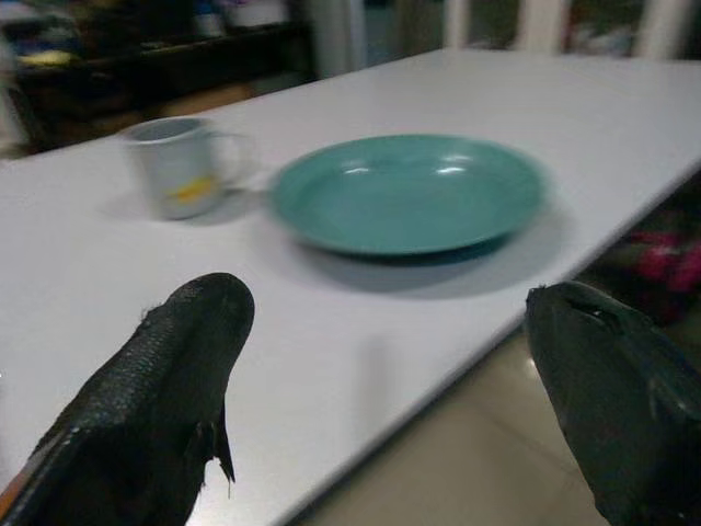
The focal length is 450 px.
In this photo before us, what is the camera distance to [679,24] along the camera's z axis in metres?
1.057

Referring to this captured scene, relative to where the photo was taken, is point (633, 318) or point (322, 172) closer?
point (633, 318)

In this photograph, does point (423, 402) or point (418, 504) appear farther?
point (418, 504)

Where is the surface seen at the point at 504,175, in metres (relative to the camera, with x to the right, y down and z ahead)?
(0.127, -0.077, 0.387)

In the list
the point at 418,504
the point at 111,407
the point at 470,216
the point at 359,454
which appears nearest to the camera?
the point at 111,407

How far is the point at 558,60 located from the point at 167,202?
2.682 ft

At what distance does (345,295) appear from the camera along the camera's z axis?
0.988 feet

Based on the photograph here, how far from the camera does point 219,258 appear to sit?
0.351 metres

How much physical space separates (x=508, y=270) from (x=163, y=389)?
0.282 metres

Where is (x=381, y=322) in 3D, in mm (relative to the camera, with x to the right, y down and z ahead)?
(16, 35, 279)

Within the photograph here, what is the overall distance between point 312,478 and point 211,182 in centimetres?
28.0

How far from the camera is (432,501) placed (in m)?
0.836

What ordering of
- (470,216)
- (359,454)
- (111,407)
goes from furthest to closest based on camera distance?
(470,216)
(359,454)
(111,407)

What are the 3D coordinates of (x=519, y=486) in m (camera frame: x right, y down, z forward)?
(0.308, 0.415, 0.849)

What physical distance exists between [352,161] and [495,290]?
20.1cm

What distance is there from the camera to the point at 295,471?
204 millimetres

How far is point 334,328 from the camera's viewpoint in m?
0.278

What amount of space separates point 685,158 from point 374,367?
0.402m

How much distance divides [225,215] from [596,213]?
0.316 meters

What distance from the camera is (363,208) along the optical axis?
0.381m

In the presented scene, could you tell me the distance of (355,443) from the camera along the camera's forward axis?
21.3cm

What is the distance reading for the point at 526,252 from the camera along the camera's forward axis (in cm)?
32.6

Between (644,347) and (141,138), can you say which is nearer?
(644,347)
